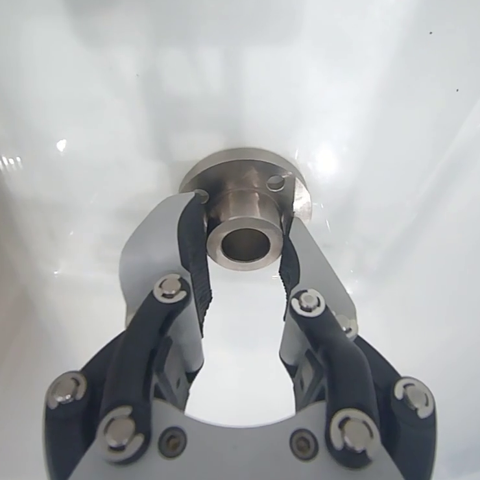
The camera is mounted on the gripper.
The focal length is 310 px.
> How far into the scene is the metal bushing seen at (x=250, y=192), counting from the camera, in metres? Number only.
0.121
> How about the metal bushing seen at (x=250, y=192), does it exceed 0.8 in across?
Yes.
